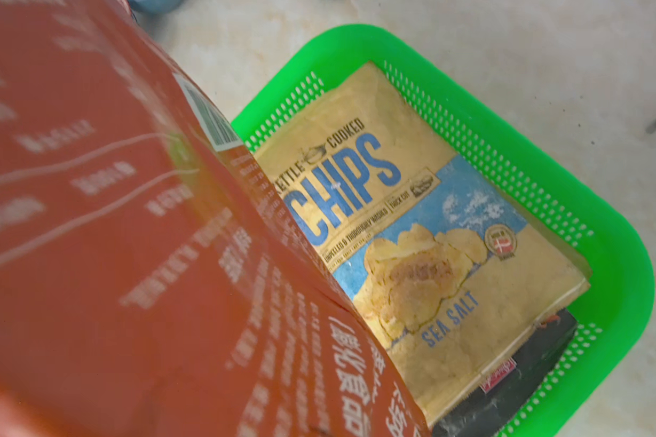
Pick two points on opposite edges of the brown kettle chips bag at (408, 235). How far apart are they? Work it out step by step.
Actual span ≈ 28.2 cm
Opposite edges: (301, 111), (510, 354)
Apparent span = √((510 - 301)² + (354 - 111)²) = 321 px
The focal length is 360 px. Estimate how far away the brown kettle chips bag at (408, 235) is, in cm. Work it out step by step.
Distance from the camera = focal length × actual span / apparent span = 360 × 28.2 / 321 = 31.6 cm
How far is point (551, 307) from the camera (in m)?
0.292
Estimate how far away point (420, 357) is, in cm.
29.4
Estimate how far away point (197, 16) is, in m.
0.508
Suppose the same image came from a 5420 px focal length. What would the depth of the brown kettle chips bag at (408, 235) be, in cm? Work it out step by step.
Distance from the camera = focal length × actual span / apparent span = 5420 × 28.2 / 321 = 476.1 cm
